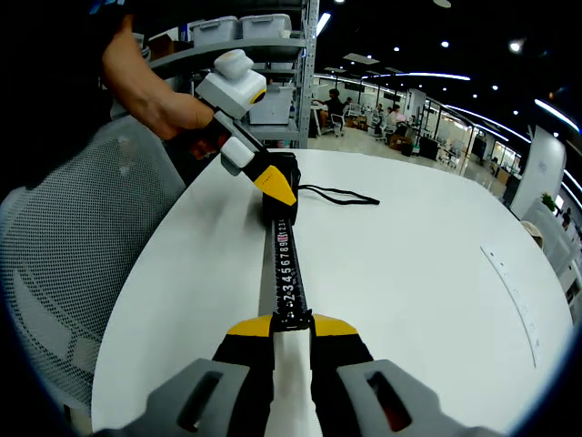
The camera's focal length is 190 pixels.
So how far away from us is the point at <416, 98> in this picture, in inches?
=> About 166.1 inches
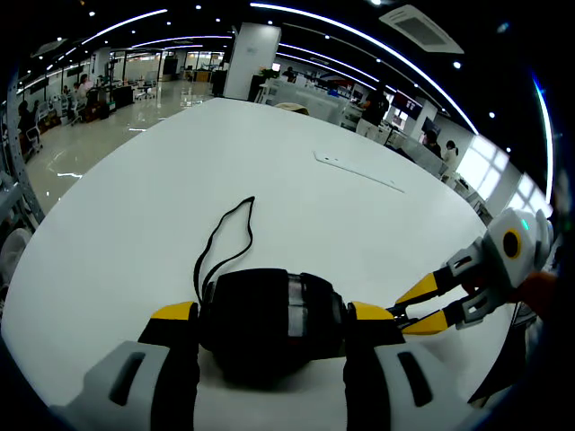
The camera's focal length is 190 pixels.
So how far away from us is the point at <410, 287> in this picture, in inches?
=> About 8.3 inches
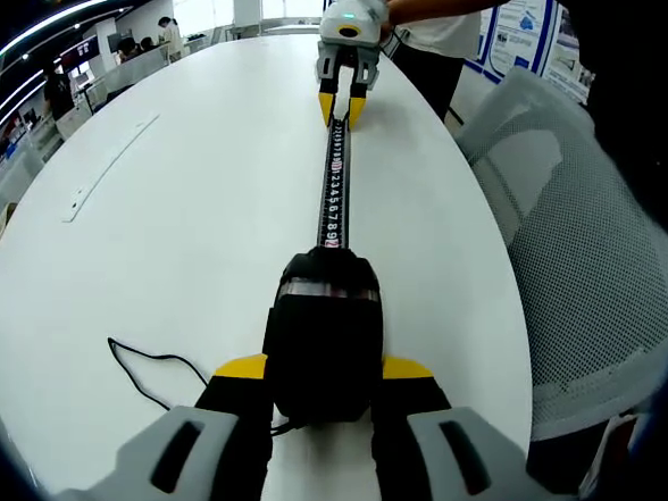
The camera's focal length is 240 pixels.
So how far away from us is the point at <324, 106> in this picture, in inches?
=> About 11.0 inches
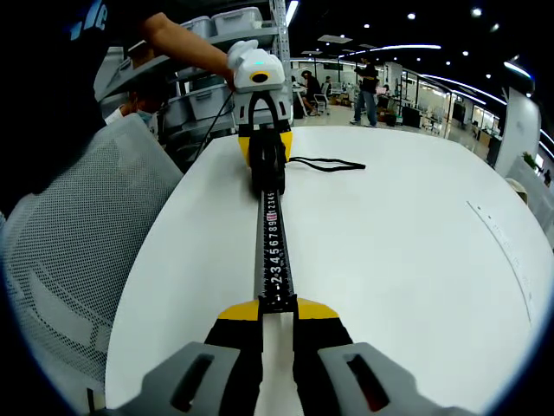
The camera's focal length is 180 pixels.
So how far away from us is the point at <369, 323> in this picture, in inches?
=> About 4.7 inches
